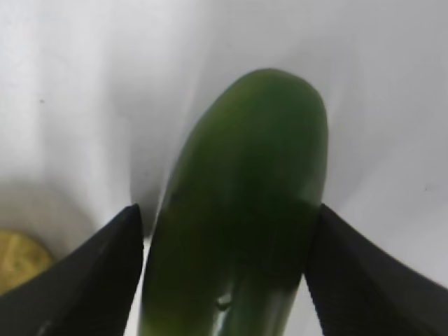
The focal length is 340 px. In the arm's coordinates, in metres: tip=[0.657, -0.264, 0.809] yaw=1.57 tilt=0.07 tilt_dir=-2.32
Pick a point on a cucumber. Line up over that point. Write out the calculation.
Cucumber: at (241, 211)
Spot straight below the gripper: (221, 227)
Gap right in the image ≈ 0.006 m
Gap up in the image ≈ 0.019 m
Image right, in the arm's axes = (cos(yaw), sin(yaw)) = (cos(1.57), sin(1.57)) = (0.001, 1.000)
Image up, in the arm's axes = (-sin(yaw), cos(yaw)) = (-1.000, 0.001)
Move = gap right × image right + gap up × image up = 0.006 × (0.001, 1.000) + 0.019 × (-1.000, 0.001) = (-0.019, 0.006) m
Goal = tip + move = (0.657, -0.264) + (-0.019, 0.006) = (0.638, -0.258) m
Length of the move = √((-0.019)² + 0.006²) = 0.01992 m
Lined up to begin with (within 0.02 m)? 0.01992 < 0.02, so yes
